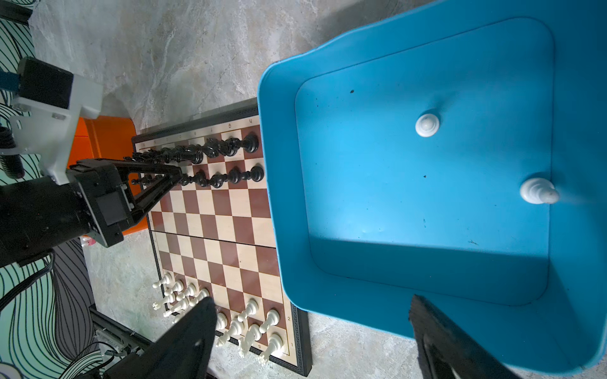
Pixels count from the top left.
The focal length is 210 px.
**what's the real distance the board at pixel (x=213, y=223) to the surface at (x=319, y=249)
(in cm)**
Roughly 14.6 centimeters.

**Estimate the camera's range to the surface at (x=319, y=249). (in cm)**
Somewhere near 22.5 centimeters.

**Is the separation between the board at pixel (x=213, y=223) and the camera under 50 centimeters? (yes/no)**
yes

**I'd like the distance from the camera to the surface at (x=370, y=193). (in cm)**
Approximately 19.1 centimeters.

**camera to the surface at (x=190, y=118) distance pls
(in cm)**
Its depth is about 29.3 centimeters.

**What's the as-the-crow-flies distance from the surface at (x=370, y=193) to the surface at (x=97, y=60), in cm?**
Just about 52.5 centimeters.

